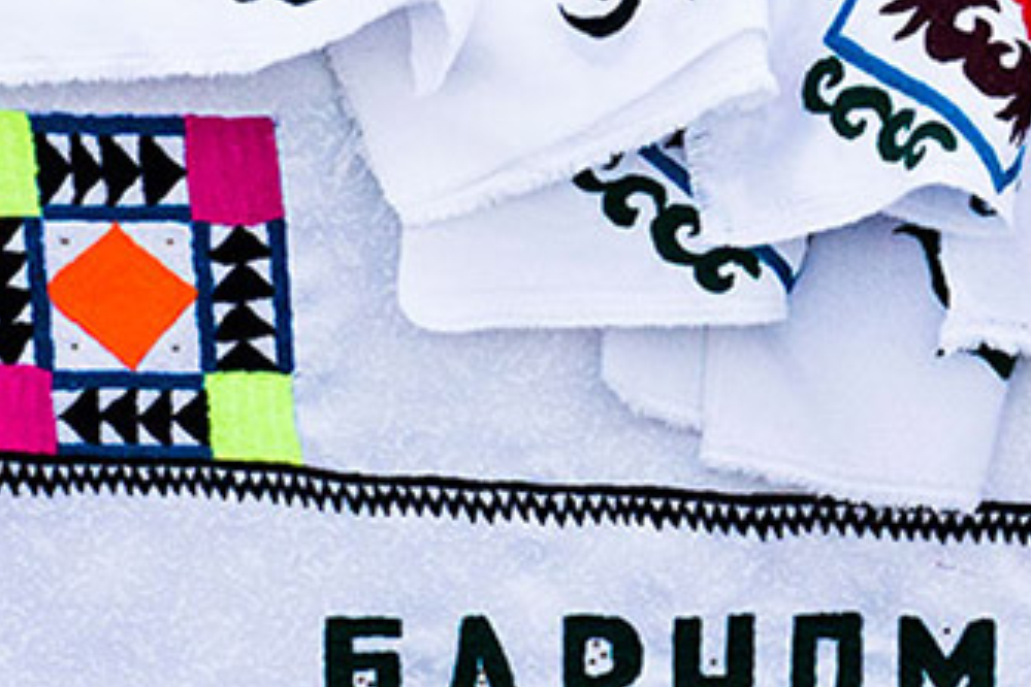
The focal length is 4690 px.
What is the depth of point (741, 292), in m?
1.844
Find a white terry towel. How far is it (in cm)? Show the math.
Pixel: (592, 258)
Endpoints: (397, 267), (803, 252)
Size in the image = √((803 − 397)² + (267 − 252)²) = 406 px
Real size ≈ 16.1 cm
Depth = focal length × real size / size in the image = 4690 × 16.1 / 406 = 186.0 cm
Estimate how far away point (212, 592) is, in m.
1.914
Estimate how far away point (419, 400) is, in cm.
189.7
